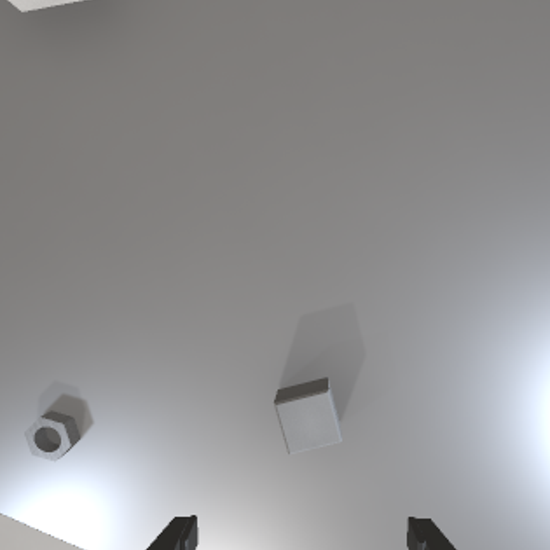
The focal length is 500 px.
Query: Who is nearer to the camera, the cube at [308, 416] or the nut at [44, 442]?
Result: Closer: the cube
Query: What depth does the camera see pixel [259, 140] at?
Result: It's 30cm away.
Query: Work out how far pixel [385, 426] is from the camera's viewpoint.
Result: 30cm.
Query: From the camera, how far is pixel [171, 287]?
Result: Its depth is about 31cm.
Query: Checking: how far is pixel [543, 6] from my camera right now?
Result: I'd say 29cm.
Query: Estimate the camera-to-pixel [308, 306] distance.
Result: Somewhere near 30cm.
